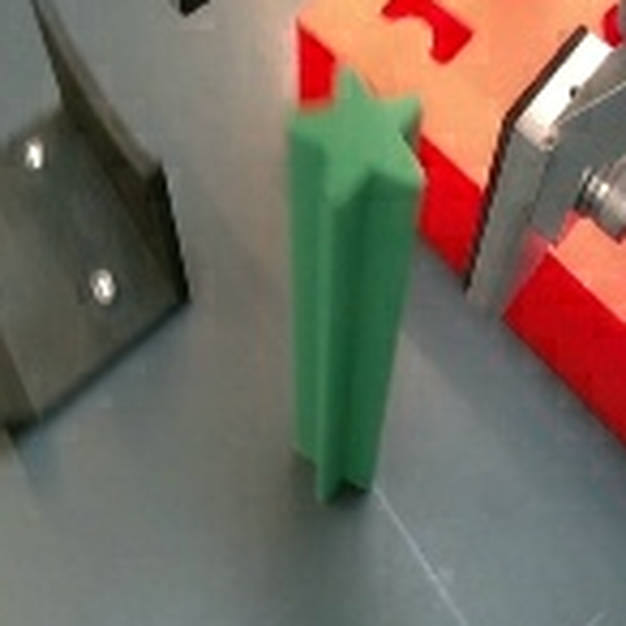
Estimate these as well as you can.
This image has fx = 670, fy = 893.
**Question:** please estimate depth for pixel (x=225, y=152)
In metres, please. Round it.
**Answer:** Somewhere near 0.35 metres.

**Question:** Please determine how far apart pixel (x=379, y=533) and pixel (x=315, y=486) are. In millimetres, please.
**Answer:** It's about 30 millimetres.

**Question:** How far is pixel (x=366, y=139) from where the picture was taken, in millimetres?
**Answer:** 156 millimetres from the camera.

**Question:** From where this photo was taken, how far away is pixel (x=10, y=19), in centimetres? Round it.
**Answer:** I'd say 39 centimetres.

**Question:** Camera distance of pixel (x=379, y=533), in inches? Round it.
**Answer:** Somewhere near 11 inches.

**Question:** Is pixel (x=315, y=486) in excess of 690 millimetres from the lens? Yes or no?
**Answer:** No.

